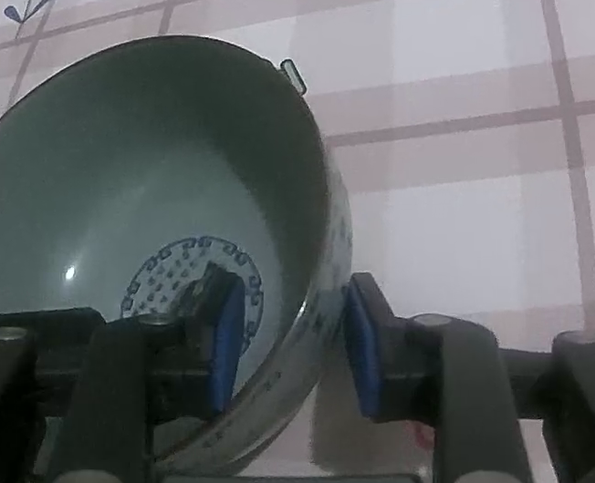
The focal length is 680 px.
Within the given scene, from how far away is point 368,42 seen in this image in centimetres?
21.8

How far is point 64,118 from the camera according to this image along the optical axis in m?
0.174

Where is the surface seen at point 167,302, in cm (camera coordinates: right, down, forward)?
(-3.4, 1.7, 18.0)

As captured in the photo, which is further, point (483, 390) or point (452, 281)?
point (452, 281)

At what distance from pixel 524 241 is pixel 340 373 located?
0.189 feet

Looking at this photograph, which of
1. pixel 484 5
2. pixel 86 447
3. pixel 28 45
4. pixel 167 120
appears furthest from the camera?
pixel 28 45

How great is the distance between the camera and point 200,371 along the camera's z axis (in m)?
0.095

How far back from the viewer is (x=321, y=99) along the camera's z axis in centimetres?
21.4

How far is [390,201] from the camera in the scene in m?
0.190

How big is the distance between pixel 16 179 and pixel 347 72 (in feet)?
0.357

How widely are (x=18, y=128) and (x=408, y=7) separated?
13.3cm

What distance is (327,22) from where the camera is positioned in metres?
0.229

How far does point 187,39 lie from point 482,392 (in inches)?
4.60

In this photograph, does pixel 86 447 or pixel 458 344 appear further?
pixel 458 344

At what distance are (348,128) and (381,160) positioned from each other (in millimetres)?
17

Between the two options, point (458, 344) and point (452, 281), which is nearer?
point (458, 344)

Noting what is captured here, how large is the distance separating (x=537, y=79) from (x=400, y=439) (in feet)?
0.361

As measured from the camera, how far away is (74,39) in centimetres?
27.8

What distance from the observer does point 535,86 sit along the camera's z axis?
18.8cm

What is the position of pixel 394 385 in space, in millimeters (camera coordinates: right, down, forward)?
(14, 21, 98)

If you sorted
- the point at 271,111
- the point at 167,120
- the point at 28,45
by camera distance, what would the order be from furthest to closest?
the point at 28,45 → the point at 167,120 → the point at 271,111

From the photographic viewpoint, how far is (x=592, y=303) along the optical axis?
0.513 ft

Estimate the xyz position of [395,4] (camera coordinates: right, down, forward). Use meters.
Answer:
(0.034, -0.081, 0.222)
